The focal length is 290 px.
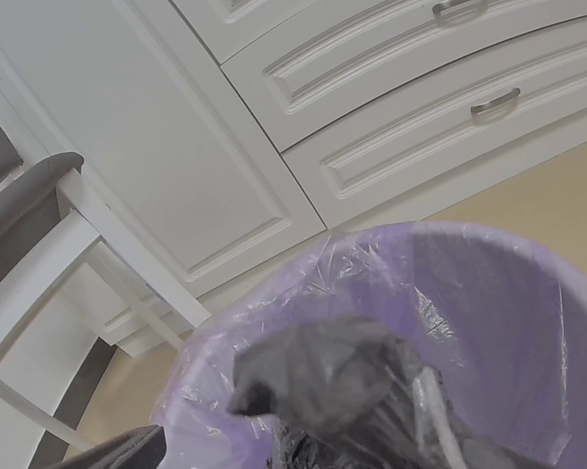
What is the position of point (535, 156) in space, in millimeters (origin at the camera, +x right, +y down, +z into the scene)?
(501, -183, 499)

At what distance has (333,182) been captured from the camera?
550 millimetres

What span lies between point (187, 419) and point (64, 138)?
63.0 cm

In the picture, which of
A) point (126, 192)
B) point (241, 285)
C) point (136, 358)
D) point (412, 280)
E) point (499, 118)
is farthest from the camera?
point (136, 358)

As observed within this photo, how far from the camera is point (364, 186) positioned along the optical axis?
551mm

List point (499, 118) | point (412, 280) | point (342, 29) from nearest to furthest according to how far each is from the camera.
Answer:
point (412, 280)
point (342, 29)
point (499, 118)

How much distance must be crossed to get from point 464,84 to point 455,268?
46.9 cm

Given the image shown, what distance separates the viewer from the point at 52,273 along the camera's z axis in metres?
0.22

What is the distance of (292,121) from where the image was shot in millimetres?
495

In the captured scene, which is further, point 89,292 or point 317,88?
point 89,292

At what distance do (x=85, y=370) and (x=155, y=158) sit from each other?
0.86 metres

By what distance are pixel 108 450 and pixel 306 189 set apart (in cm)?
52.7

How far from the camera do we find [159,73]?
0.46 meters

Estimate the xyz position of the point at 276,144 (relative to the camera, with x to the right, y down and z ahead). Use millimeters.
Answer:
(-30, -161, 516)

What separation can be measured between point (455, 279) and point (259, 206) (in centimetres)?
46.6

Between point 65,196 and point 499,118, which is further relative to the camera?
point 499,118

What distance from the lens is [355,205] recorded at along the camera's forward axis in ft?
1.87

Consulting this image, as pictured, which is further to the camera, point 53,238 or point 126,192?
point 126,192

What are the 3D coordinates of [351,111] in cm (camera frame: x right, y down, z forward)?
(9.9, -21.2, 48.3)

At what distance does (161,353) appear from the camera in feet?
2.49

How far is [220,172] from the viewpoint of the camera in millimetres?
544

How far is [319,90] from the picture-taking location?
0.47 metres

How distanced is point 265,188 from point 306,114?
15.6cm
